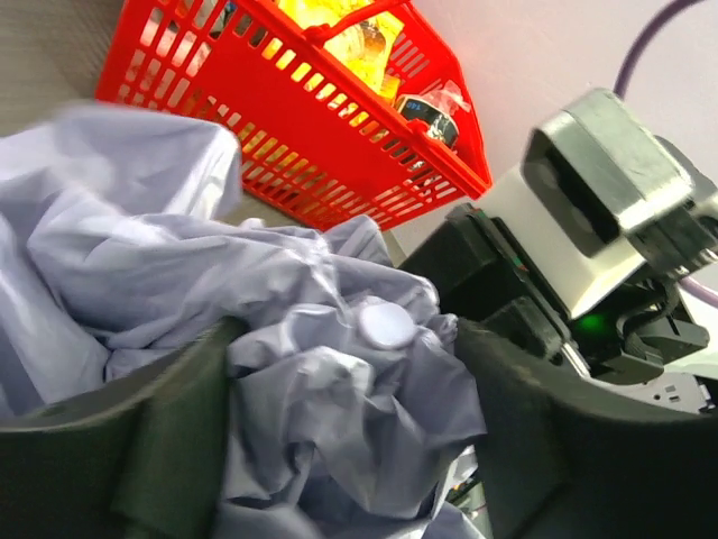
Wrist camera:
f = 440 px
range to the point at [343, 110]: 462 millimeters
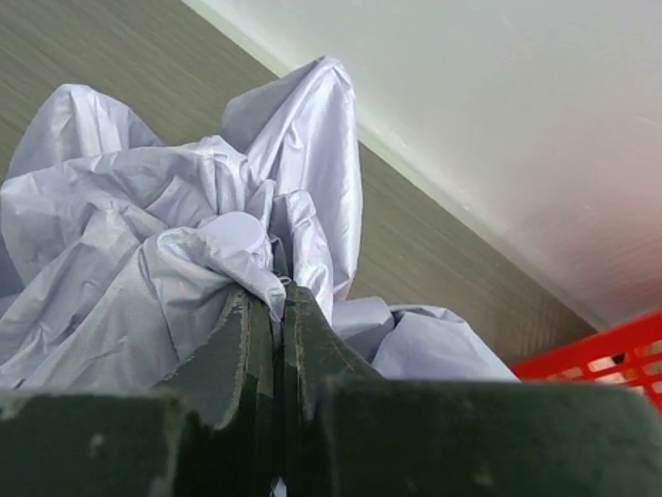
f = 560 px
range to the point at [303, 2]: 582 millimeters
